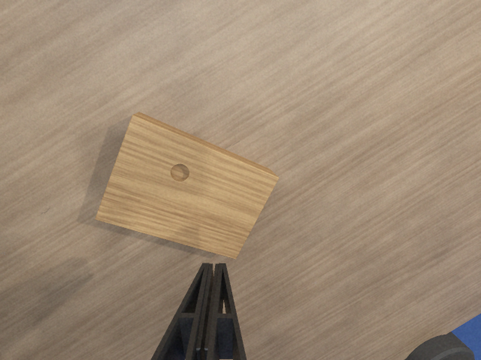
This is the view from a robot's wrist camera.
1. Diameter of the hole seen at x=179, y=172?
about 11 mm
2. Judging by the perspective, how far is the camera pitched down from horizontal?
about 67 degrees
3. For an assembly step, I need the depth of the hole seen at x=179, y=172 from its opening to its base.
about 5 mm
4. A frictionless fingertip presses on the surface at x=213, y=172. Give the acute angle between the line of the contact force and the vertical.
about 0 degrees
